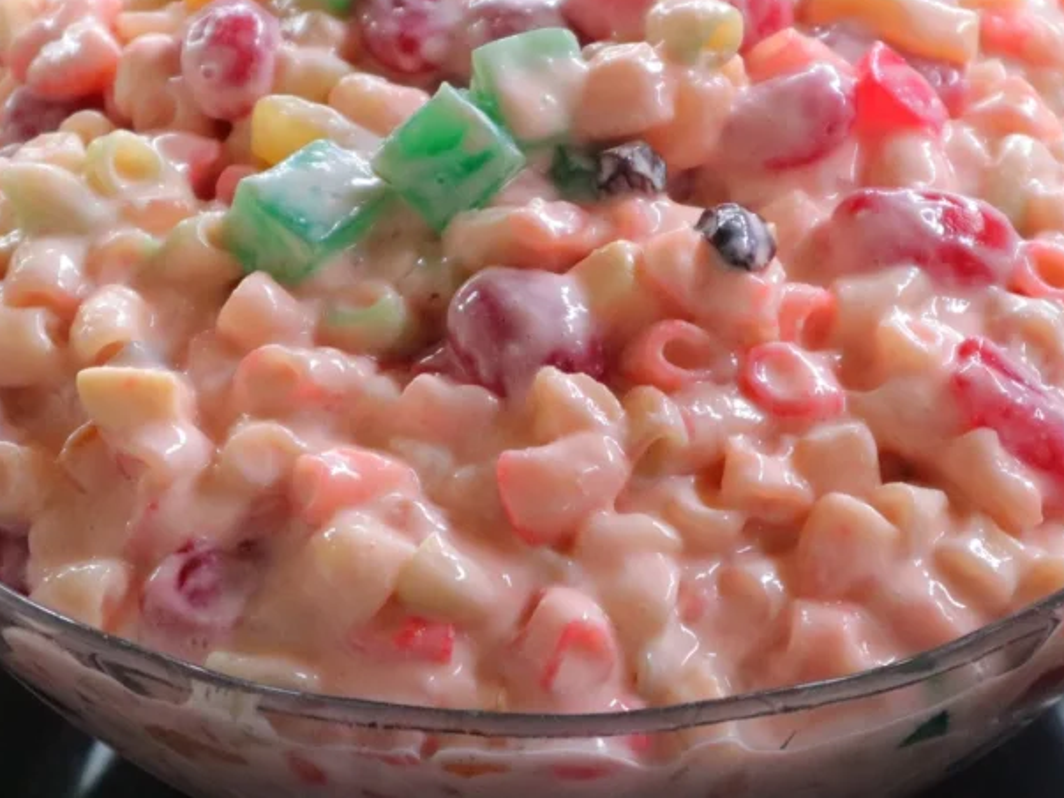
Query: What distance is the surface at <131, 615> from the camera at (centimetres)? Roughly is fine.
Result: I'd say 30cm.
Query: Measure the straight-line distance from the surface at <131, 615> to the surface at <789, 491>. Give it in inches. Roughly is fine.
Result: Best guess: 3in.
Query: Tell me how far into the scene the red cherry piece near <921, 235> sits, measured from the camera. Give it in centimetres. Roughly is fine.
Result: Close to 32cm.
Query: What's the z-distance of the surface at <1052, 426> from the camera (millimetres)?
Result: I'd say 312mm.
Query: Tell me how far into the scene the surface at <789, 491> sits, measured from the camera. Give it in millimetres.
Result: About 306mm.
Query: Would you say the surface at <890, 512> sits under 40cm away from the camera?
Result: yes
